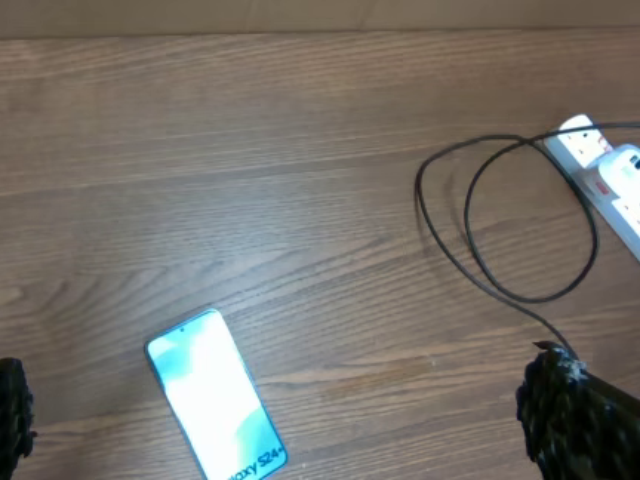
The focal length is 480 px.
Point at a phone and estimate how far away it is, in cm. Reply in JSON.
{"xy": [236, 443], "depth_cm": 43.7}
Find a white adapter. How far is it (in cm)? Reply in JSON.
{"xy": [597, 163], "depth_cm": 56.1}
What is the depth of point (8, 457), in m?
0.080
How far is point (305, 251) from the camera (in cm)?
50.5
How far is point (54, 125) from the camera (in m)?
0.481
